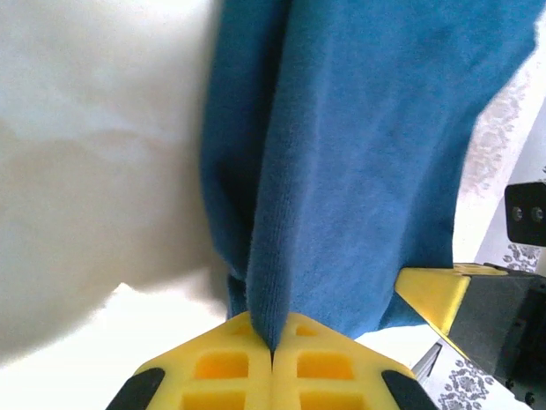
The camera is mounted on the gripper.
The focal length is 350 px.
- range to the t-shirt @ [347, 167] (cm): 14
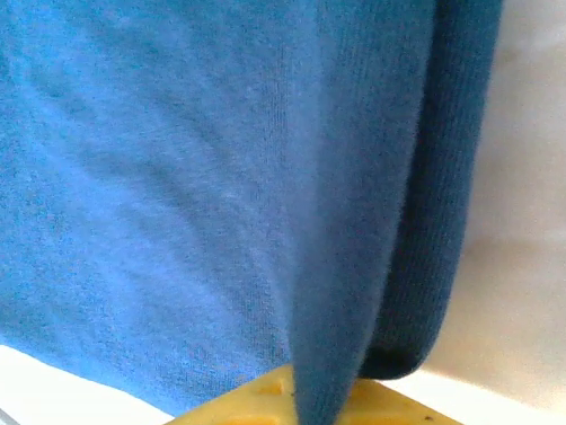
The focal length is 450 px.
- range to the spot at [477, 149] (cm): 7
